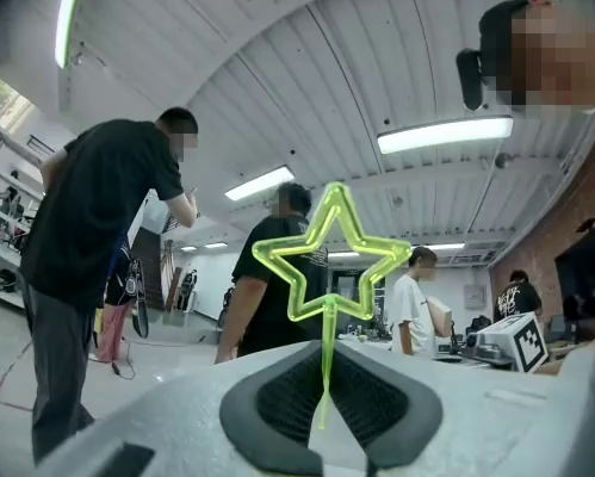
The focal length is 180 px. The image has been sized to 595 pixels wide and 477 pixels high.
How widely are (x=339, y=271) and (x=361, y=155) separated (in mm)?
3440

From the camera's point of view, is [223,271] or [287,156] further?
[223,271]

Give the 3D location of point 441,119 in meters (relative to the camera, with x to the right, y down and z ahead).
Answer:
(1.403, -1.260, 1.310)

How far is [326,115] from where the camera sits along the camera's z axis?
1697 millimetres

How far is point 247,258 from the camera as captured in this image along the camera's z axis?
66.9 centimetres

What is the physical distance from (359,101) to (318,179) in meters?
1.278

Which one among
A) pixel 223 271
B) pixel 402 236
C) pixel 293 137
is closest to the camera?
pixel 293 137

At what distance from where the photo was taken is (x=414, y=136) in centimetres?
124.9

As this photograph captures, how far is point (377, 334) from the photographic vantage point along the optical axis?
2696 mm

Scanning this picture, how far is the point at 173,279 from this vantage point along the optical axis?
483.7 cm

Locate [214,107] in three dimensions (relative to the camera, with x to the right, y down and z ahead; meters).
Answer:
(-0.986, -1.494, 1.784)

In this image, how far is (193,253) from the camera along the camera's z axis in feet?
20.794

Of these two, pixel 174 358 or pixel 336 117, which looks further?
pixel 174 358

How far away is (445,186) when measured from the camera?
2074 millimetres

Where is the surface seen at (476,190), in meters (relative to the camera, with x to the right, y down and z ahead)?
(2.613, -0.798, 1.881)

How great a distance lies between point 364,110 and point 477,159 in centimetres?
154.7

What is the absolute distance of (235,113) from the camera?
1.850 m

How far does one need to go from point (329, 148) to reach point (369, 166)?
57.5 centimetres

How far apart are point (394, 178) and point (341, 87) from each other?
1282mm

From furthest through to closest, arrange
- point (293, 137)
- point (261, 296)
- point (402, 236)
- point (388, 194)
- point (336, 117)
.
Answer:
point (402, 236) > point (388, 194) > point (293, 137) > point (336, 117) > point (261, 296)

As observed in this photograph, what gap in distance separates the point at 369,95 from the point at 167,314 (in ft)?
20.438

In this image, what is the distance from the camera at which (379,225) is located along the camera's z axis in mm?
3486

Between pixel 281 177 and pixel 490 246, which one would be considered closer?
pixel 281 177
